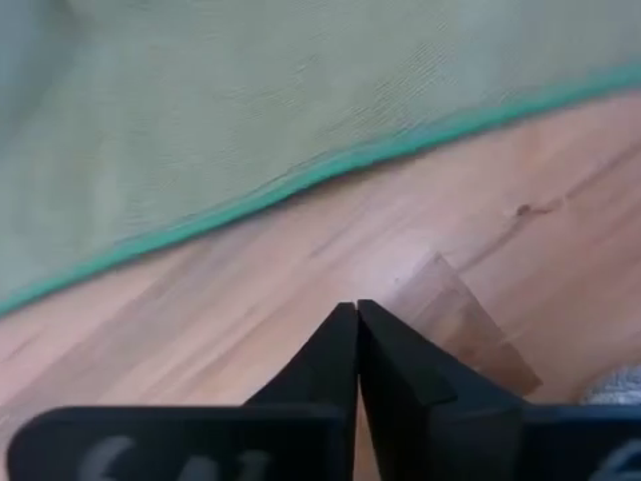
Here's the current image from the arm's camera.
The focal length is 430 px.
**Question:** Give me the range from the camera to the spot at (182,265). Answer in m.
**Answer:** 0.141 m

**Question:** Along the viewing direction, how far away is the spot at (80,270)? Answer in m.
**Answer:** 0.155 m

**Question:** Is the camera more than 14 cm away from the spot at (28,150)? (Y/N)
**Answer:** Y

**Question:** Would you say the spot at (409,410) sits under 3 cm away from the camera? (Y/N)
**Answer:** N

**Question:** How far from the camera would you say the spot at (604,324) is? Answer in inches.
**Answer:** 4.0 in

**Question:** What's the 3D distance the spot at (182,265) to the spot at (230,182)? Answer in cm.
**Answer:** 3.2 cm

